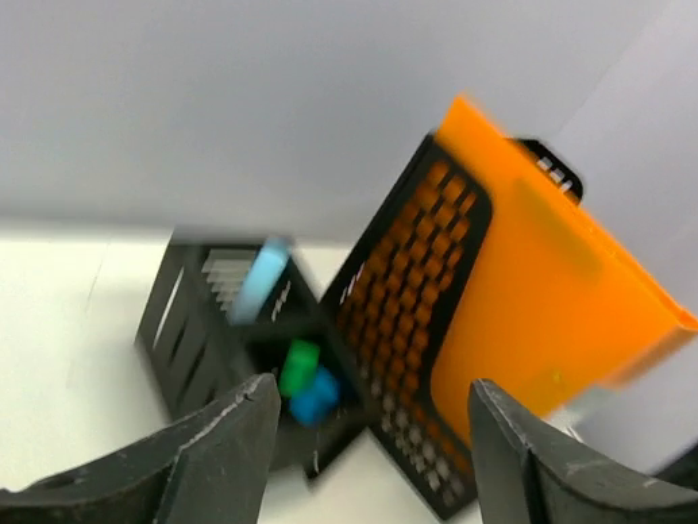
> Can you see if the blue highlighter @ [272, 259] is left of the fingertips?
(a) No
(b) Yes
b
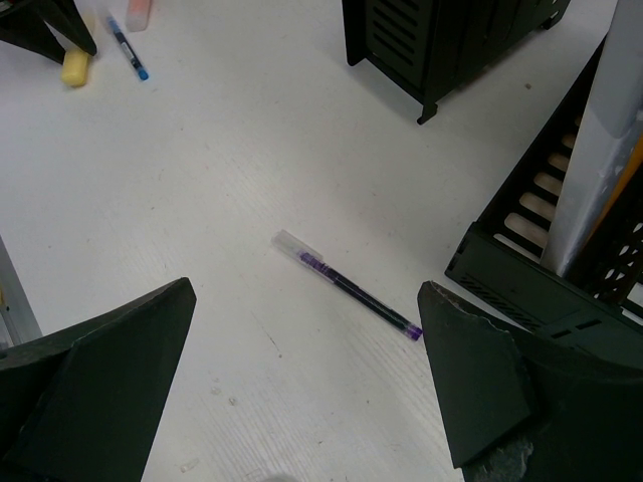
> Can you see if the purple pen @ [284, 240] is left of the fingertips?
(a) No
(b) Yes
b
